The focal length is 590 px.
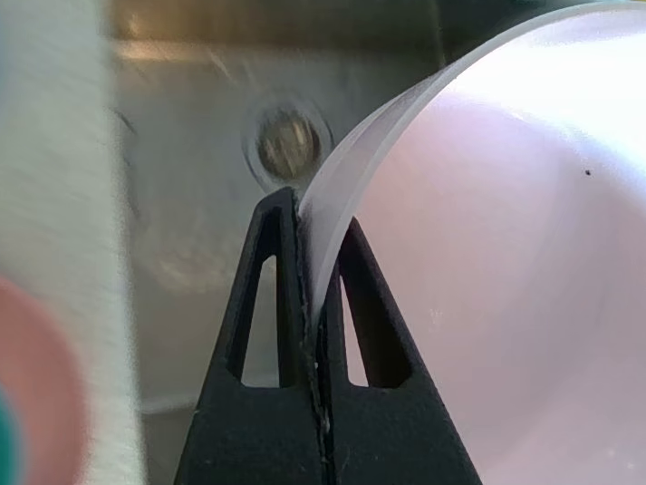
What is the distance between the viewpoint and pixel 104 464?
356mm

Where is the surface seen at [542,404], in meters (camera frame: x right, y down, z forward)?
(0.070, 0.052, 0.202)

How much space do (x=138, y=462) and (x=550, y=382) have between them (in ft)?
0.89

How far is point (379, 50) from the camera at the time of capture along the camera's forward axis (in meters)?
0.69

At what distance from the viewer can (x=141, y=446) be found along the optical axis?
0.37 meters

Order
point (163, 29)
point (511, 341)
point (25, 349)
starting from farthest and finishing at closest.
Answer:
point (163, 29)
point (25, 349)
point (511, 341)

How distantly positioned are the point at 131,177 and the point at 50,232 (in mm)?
250

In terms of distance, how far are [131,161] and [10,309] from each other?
0.953 ft

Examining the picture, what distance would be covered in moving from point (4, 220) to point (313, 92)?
1.437 ft

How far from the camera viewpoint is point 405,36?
653 mm

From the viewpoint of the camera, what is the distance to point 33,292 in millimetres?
335

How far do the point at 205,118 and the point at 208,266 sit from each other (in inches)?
6.26

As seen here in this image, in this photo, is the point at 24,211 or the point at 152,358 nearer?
the point at 24,211

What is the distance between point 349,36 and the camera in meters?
0.63

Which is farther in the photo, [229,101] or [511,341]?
[229,101]

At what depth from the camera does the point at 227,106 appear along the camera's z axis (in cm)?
63.7

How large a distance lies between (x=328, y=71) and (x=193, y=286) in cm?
30.2

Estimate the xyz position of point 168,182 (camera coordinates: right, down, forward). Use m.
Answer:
(-0.162, -0.063, 0.603)

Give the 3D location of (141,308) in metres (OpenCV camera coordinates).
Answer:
(-0.187, 0.068, 0.587)

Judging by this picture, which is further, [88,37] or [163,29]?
[163,29]

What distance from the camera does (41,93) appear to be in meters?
0.34

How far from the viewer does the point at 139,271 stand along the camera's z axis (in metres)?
0.59

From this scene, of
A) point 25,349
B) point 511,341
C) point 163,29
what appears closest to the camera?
point 511,341
